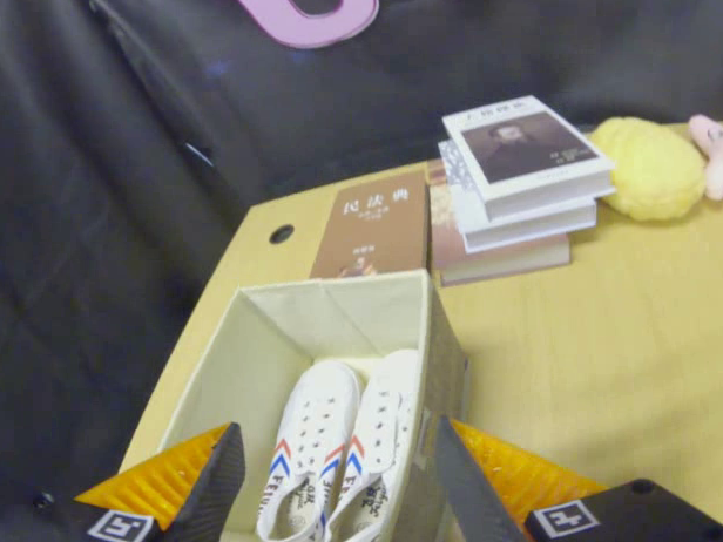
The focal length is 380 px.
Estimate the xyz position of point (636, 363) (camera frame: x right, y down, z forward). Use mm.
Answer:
(279, 102, 305)

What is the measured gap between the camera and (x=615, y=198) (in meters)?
0.401

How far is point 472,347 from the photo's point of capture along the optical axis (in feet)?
1.333

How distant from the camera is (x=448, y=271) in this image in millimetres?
468

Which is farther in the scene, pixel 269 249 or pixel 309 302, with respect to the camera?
pixel 269 249

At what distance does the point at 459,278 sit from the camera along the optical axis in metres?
0.470

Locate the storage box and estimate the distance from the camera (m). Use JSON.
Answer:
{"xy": [299, 330], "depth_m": 0.396}

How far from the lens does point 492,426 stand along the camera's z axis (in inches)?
13.08

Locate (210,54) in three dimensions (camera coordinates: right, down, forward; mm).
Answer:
(-348, -597, 727)

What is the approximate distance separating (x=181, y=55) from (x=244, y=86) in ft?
0.656

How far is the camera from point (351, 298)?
0.322m

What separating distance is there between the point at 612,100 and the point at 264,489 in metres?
0.954

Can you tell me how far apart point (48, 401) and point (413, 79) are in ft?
3.487

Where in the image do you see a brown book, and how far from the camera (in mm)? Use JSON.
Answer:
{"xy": [374, 223], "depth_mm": 579}

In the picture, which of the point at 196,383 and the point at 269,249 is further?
the point at 269,249

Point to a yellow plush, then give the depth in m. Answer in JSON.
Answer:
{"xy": [648, 169], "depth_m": 0.353}

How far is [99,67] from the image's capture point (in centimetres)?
64.3

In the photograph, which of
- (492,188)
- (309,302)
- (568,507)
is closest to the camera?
(568,507)

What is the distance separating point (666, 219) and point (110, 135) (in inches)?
42.33

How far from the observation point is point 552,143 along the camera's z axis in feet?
1.418

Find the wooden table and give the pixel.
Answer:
(674, 375)
